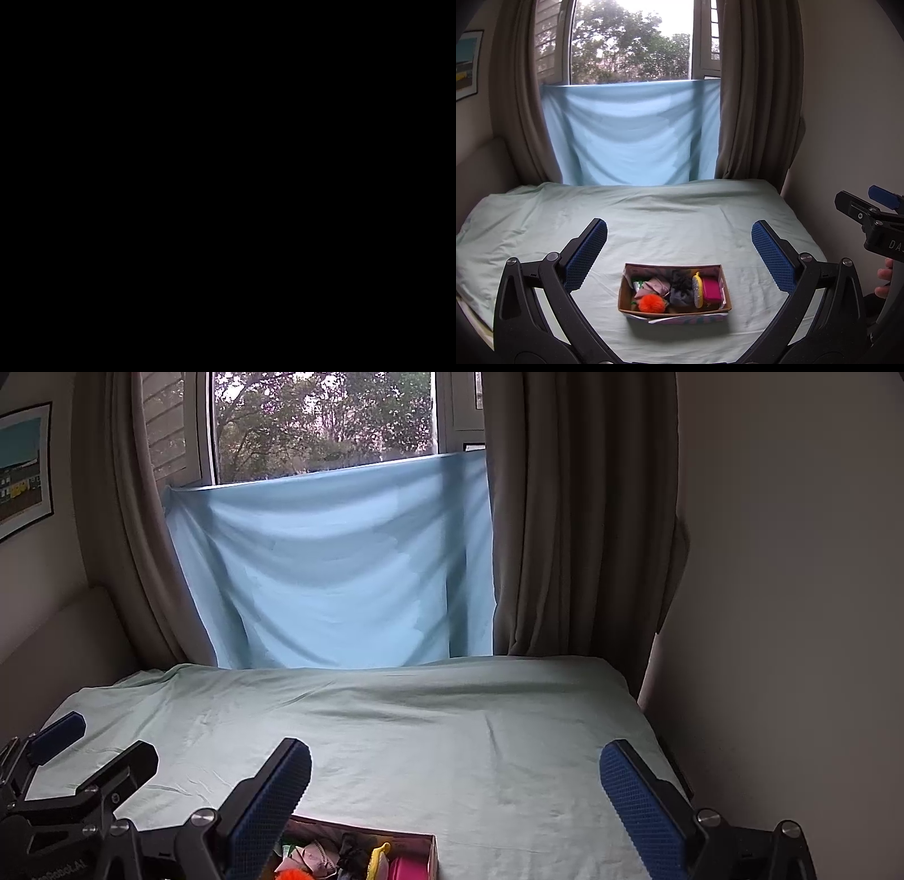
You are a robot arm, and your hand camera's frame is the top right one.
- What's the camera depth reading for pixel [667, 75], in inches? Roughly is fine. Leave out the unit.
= 37
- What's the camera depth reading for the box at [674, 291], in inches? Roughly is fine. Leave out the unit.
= 18
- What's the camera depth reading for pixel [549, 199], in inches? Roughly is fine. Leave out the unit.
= 35
